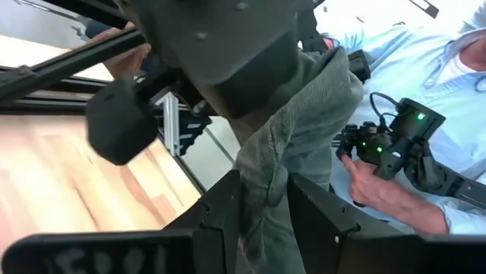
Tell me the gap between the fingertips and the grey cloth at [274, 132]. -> Around 25 mm to the grey cloth at [274, 132].
